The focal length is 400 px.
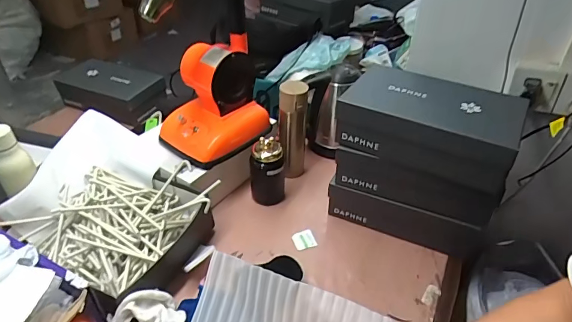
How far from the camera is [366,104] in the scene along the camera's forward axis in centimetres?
69.8

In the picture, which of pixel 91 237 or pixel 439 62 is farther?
pixel 439 62

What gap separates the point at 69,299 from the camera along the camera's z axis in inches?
23.27

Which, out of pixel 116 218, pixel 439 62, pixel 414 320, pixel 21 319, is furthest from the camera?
pixel 439 62

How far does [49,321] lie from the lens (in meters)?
0.54

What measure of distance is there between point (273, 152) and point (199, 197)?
0.600 ft

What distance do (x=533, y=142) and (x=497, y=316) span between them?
20.14 inches

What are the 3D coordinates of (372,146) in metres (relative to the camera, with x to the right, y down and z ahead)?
(0.160, -0.026, 0.728)

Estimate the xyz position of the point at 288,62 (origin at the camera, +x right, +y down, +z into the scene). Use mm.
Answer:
(6, -271, 1083)

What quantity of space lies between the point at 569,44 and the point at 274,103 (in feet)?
2.25

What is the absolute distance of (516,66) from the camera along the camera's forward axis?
0.78m

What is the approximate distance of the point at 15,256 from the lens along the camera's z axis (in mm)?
579

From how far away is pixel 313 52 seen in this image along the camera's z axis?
106.1cm

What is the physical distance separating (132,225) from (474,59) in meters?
0.92

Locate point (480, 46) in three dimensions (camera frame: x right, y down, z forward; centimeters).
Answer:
(49.4, -29.1, 100.5)

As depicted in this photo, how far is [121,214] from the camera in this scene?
2.560ft

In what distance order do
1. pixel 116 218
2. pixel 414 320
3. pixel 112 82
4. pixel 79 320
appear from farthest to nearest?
pixel 112 82 > pixel 116 218 > pixel 414 320 > pixel 79 320

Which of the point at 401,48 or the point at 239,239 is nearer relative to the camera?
the point at 239,239

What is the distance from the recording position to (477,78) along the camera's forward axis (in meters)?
1.09

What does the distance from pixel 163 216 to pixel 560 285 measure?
631 millimetres

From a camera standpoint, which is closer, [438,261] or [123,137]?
[438,261]

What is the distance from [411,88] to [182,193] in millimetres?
499

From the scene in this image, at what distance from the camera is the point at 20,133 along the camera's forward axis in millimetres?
1027
